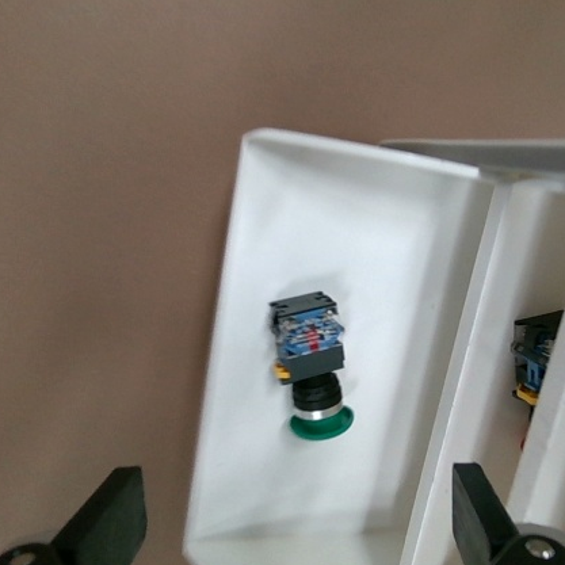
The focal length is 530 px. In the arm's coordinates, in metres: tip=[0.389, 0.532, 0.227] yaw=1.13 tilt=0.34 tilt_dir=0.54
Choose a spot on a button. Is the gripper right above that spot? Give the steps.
Button: pixel (313, 366)
Spot straight below the gripper: (240, 319)
Gap right in the picture ≈ 0.034 m
Gap up in the picture ≈ -0.020 m
Picture right, in the arm's axes = (cos(yaw), sin(yaw)) = (cos(1.13), sin(1.13)) = (0.427, 0.904)
Picture up, in the arm's axes = (-sin(yaw), cos(yaw)) = (-0.904, 0.427)
Move = gap right * picture right + gap up * picture up = 0.034 * (0.427, 0.904) + (-0.020) * (-0.904, 0.427) = (0.033, 0.022) m
New position = tip + move = (0.389, 0.532) + (0.033, 0.022) = (0.422, 0.554) m
Length of the move = sqrt(0.033^2 + 0.022^2) = 0.040 m
Lined up (within 0.02 m)? 0.040 >= 0.02, so no
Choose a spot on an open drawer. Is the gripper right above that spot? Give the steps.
Open drawer: pixel (302, 226)
Spot straight below the gripper: (240, 319)
Gap right in the picture ≈ 0.036 m
Gap up in the picture ≈ 0.049 m
Picture right, in the arm's axes = (cos(yaw), sin(yaw)) = (cos(1.13), sin(1.13)) = (0.427, 0.904)
Picture up, in the arm's axes = (-sin(yaw), cos(yaw)) = (-0.904, 0.427)
Move = gap right * picture right + gap up * picture up = 0.036 * (0.427, 0.904) + 0.049 * (-0.904, 0.427) = (-0.029, 0.053) m
New position = tip + move = (0.389, 0.532) + (-0.029, 0.053) = (0.360, 0.585) m
Length of the move = sqrt((-0.029)^2 + 0.053^2) = 0.060 m
Lined up (within 0.02 m)? 0.060 >= 0.02, so no
